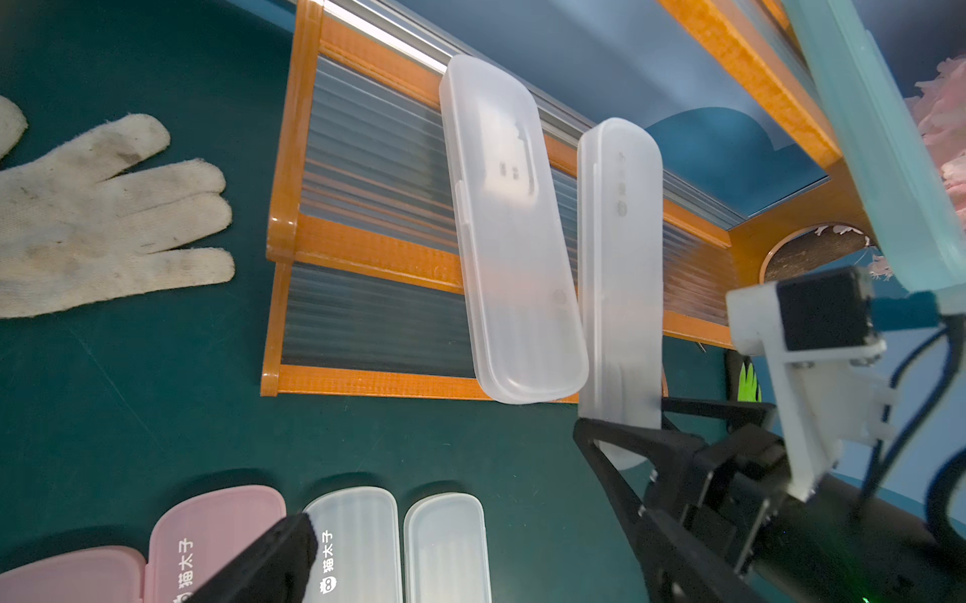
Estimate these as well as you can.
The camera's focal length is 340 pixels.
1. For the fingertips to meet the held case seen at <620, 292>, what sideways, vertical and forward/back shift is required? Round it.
Right by 10 cm, up by 1 cm, forward by 15 cm
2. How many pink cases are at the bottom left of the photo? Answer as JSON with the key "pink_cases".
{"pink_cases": 2}
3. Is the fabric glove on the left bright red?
No, the glove is off-white with some dirty marks.
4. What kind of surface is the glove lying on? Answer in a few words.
A flat dark green surface
